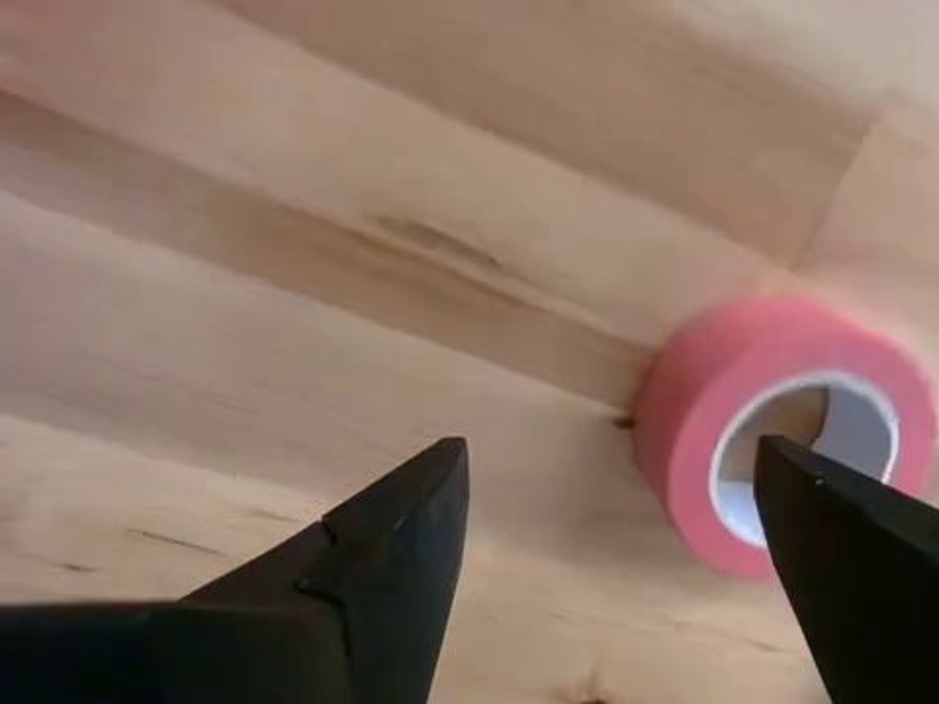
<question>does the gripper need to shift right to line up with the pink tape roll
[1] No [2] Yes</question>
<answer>2</answer>
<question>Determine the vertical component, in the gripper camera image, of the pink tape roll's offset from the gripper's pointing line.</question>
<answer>1 cm up</answer>
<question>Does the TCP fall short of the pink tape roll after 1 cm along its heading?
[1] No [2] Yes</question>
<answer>2</answer>
